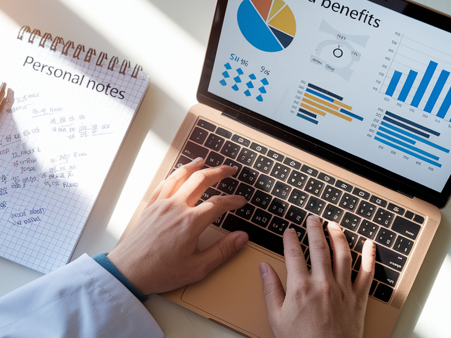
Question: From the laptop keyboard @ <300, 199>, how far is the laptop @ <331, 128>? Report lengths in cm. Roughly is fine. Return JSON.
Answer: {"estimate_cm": 8}

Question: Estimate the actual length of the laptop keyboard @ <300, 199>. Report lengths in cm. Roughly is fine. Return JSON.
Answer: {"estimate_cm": 27}

